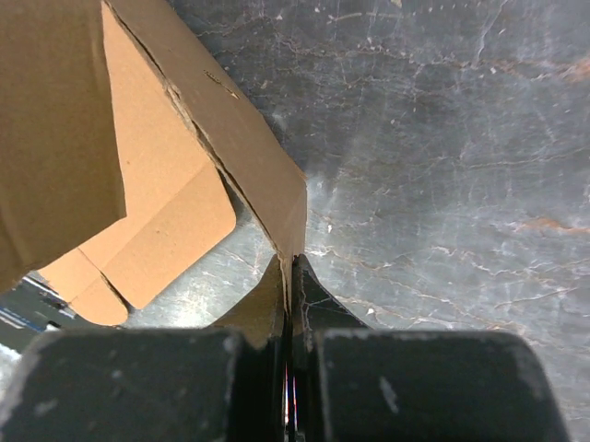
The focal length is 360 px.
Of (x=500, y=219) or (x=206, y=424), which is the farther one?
(x=500, y=219)

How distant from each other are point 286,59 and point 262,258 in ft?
0.518

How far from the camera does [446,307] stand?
0.282 metres

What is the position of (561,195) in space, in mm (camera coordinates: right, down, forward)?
(177, -18, 237)

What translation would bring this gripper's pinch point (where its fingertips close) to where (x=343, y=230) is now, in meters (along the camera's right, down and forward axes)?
(0.040, -0.010, 0.133)

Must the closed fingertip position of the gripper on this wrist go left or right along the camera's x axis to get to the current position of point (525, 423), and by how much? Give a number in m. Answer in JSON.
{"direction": "right", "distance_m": 0.021}

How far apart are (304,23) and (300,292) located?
0.209m

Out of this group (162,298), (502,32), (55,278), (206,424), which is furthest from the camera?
(55,278)

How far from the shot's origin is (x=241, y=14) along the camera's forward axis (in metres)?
0.251

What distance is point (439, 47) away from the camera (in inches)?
8.95

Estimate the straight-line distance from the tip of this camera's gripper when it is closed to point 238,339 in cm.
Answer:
11.5

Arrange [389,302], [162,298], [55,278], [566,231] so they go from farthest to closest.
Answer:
[55,278], [162,298], [389,302], [566,231]

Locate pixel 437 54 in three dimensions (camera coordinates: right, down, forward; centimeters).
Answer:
(9.1, -10.7, 22.9)

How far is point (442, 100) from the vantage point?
237mm

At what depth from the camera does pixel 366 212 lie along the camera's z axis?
274 mm

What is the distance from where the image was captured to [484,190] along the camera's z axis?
0.812 ft

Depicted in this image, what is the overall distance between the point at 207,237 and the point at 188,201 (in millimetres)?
36

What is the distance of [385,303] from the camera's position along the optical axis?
294 mm

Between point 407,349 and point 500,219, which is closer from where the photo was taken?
point 407,349

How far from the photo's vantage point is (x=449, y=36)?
8.82 inches

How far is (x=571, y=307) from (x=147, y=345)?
0.314m

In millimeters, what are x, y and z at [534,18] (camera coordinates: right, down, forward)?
(142, -120, 211)

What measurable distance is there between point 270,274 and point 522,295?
23.2cm

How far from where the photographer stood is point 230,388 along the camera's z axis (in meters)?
0.032

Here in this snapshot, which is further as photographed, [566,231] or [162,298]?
[162,298]

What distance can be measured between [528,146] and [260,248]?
20.9cm

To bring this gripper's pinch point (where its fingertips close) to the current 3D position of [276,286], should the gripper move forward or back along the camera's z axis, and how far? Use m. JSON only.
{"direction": "back", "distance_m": 0.043}
